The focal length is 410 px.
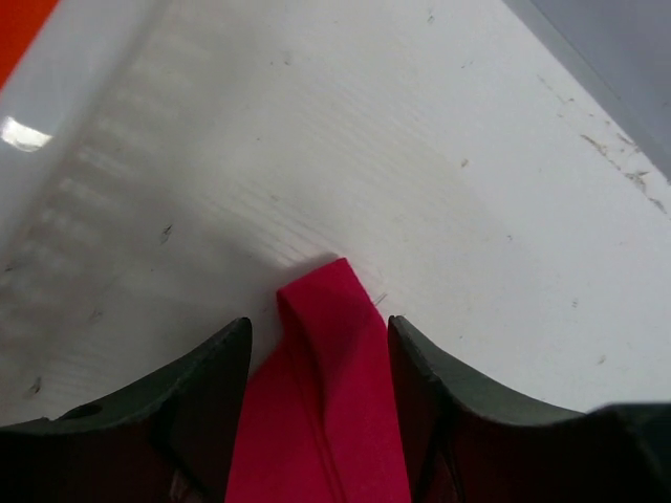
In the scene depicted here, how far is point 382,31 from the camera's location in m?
0.16

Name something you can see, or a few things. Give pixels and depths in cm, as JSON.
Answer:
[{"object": "shirt", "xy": [324, 398], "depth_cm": 16.1}]

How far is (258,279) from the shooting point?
0.496 ft

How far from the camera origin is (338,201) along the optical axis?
160 millimetres

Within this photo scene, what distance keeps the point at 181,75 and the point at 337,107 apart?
0.06 meters

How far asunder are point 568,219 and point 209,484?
0.20m

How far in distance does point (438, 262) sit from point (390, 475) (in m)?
0.10

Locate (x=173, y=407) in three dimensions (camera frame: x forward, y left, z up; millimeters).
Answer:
(76, 32, -29)

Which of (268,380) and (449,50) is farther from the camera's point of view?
(449,50)

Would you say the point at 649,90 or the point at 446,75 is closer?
the point at 446,75

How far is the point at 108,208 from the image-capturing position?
0.425ft

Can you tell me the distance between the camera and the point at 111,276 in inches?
5.19

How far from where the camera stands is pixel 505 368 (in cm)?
20.5

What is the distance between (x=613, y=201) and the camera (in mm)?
224

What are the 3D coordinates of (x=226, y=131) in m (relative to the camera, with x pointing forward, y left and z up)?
(0.141, 0.040, 0.043)

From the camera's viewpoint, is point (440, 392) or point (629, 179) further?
point (629, 179)

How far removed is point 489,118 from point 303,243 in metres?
0.10

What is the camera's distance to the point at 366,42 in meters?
0.16
